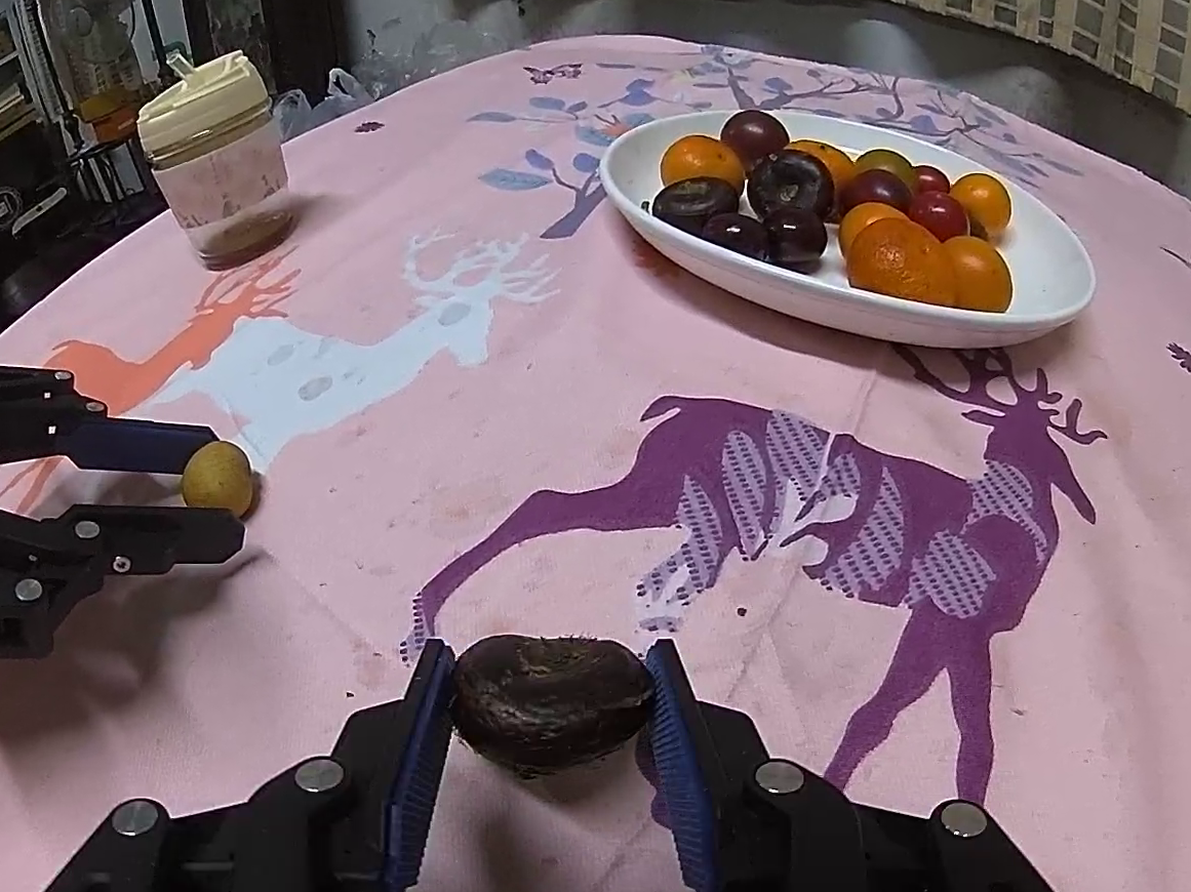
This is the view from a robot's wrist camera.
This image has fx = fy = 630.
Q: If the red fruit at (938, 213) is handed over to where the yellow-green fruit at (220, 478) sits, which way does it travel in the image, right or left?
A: left
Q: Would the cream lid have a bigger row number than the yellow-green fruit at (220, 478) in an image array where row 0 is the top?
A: no
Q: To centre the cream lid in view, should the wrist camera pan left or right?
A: left
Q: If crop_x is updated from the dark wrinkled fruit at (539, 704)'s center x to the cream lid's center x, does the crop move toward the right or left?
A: left
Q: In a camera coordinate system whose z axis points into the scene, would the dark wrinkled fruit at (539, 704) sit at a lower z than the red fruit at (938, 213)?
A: yes
